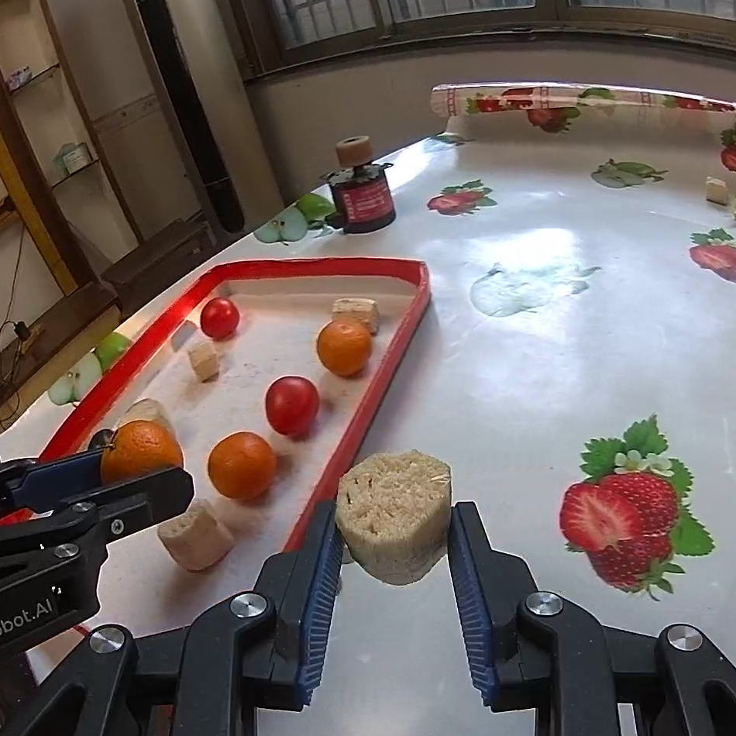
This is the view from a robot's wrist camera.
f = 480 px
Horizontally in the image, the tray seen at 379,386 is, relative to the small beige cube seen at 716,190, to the left.
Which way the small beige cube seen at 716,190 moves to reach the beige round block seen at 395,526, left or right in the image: left.
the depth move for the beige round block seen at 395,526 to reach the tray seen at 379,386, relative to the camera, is farther
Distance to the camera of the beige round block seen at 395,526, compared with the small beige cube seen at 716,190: closer.
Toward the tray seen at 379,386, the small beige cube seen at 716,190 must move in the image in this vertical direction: down.
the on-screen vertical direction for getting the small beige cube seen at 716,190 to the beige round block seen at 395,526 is down
